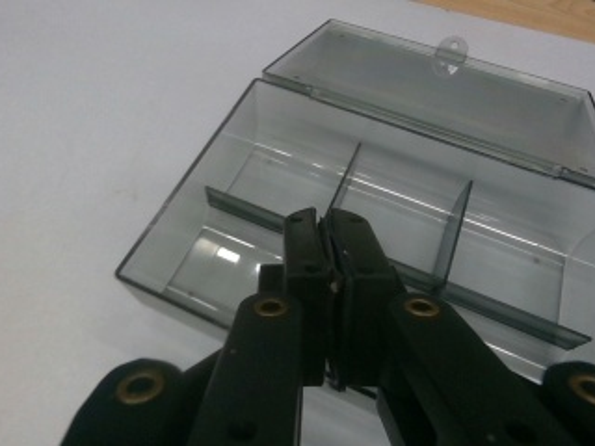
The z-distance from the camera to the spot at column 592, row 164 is 24.2cm.
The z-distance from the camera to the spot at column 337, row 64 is 28.1cm.
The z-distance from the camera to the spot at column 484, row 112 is 26.6cm.
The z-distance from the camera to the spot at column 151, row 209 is 21.9cm.
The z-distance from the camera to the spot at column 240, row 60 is 28.1cm.
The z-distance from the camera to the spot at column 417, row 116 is 26.1cm.
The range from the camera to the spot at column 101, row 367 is 17.7cm.
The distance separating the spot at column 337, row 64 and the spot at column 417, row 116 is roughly 6.8cm.
